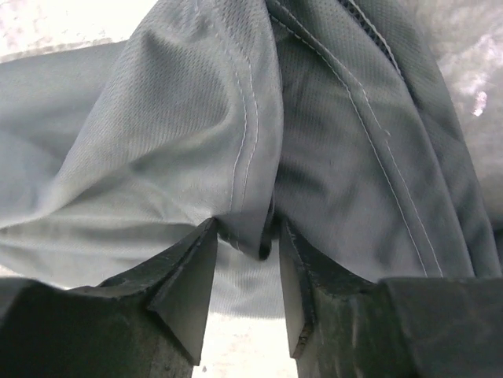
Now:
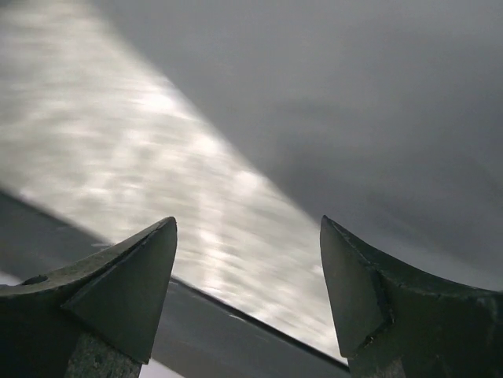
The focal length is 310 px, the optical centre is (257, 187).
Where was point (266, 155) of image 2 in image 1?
hidden
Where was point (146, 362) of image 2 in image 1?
on the gripper
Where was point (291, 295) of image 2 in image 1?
out of view
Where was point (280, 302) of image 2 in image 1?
out of view
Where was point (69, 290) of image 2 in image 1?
on the gripper
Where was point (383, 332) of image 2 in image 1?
on the gripper
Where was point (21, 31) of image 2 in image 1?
out of view
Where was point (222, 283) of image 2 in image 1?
out of view
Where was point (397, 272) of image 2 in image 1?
on the gripper
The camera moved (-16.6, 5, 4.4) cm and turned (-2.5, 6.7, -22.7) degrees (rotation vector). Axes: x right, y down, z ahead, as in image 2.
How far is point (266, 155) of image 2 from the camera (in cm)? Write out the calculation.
Match in image 1: hidden, so can't triangulate
Estimated depth ~ 19.2 cm
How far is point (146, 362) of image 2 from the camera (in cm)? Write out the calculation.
Match in image 1: it moves with the camera, so can't triangulate
Estimated depth ~ 11.0 cm
